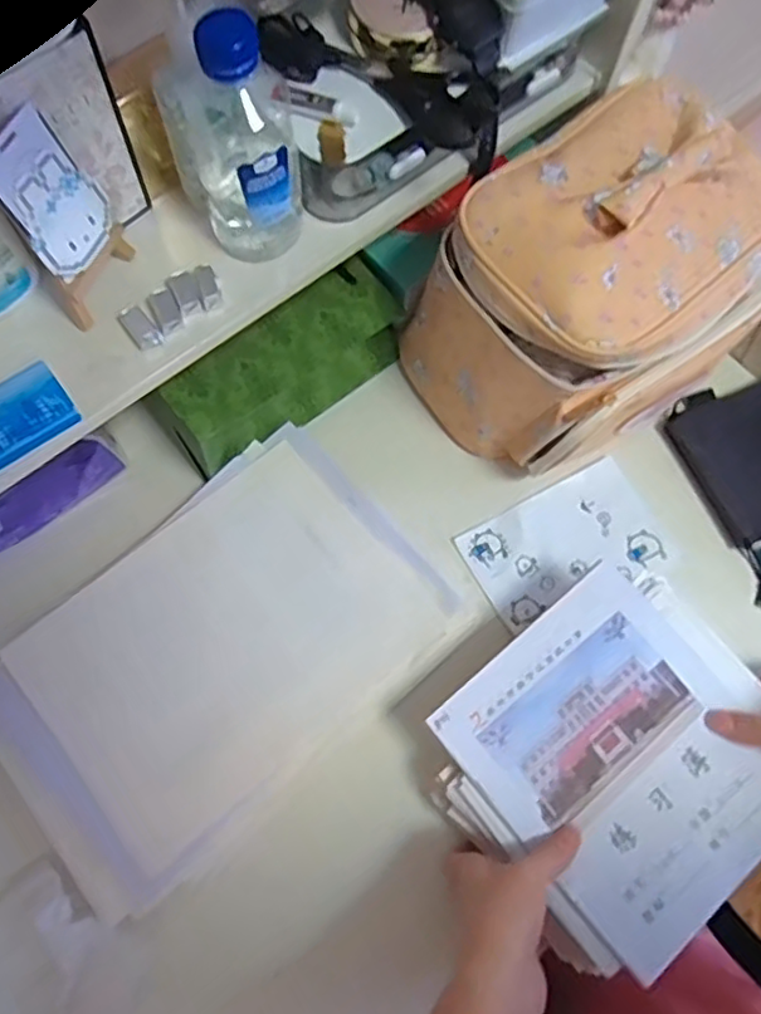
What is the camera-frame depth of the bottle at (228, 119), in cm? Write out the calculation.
Edge pixels: (195, 21), (270, 260)
Real size parallel to the image plane ≈ 15.1 cm
Apparent size = √((270 - 195)² + (260 - 21)²) = 250 px
Focal length ≈ 740 px
Depth = focal length × real size / apparent size = 740 × 15.1 / 250 = 44.7 cm
